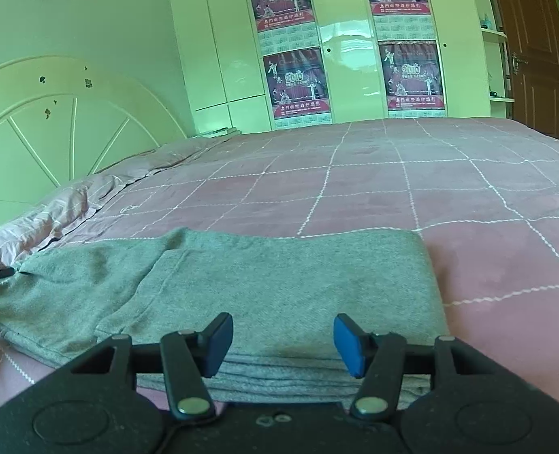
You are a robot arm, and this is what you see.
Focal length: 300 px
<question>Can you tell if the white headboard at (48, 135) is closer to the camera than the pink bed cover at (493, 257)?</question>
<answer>No.</answer>
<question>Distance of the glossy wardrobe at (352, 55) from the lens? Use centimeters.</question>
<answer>163 cm.</answer>
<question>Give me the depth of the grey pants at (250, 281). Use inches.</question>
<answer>10 in.</answer>
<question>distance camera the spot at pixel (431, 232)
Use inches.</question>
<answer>12 in.</answer>
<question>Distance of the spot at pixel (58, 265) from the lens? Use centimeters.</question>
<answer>35 cm.</answer>
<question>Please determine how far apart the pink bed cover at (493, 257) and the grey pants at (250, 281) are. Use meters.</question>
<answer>0.23 m.</answer>
